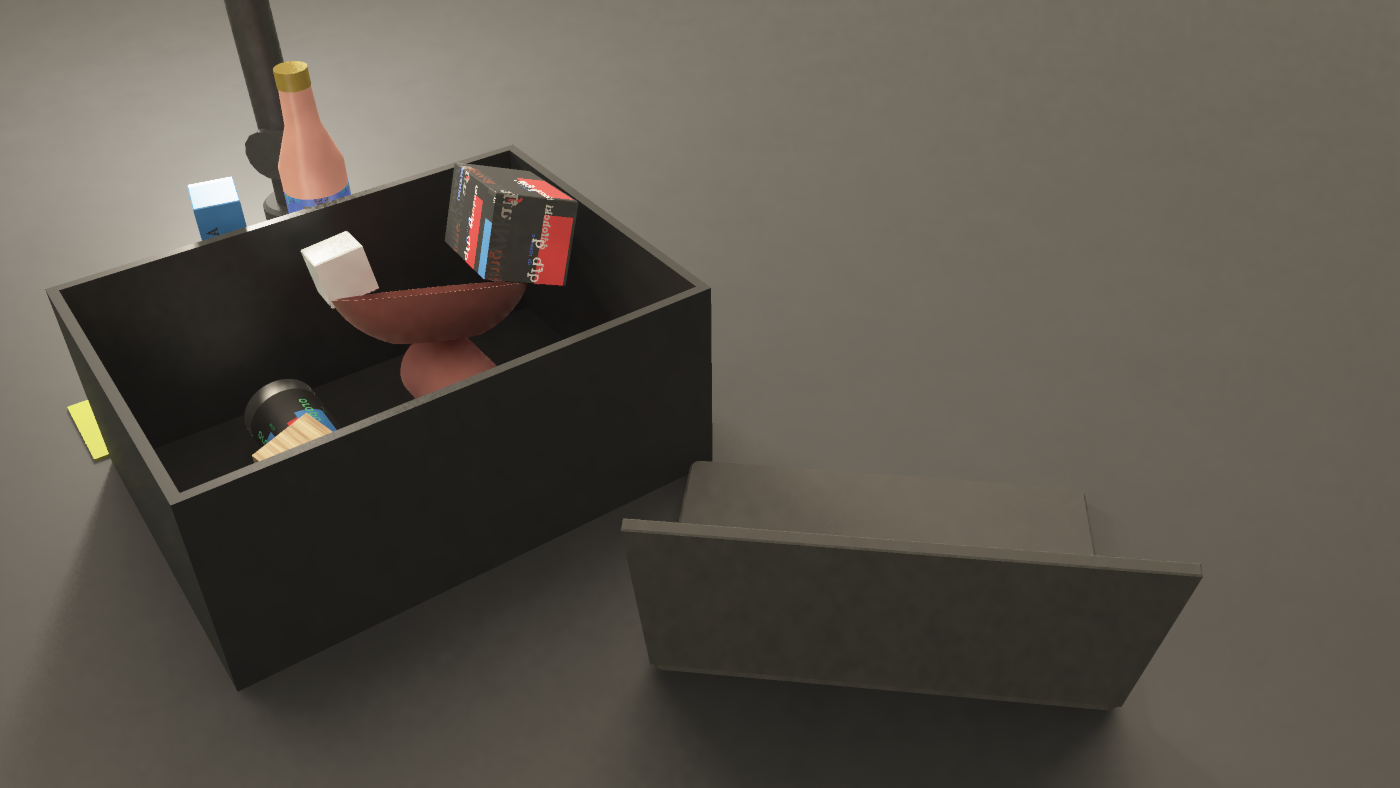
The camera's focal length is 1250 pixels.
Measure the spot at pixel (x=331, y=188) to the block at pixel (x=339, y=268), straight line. 19.8 cm.
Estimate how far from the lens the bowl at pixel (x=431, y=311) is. 91.9 cm.
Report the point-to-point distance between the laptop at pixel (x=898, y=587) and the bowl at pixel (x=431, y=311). 40.9 cm.
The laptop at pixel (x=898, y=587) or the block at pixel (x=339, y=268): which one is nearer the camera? The laptop.
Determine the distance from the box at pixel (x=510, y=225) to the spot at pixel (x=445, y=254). 20.5 cm.
